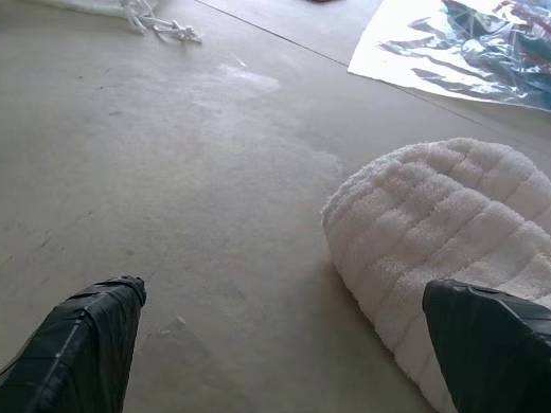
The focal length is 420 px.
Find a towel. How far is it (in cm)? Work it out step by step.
Pixel: (464, 211)
Opposite edges: (379, 335), (550, 182)
Size in pixels = √((550 − 379)² + (335 − 182)²) = 229 px
True size ≈ 7.8 cm
Distance = focal length × true size ÷ size in pixels = 420 × 7.8 ÷ 229 = 14.3 cm
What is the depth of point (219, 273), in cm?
15.9
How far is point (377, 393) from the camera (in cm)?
13.1
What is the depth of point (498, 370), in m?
0.076
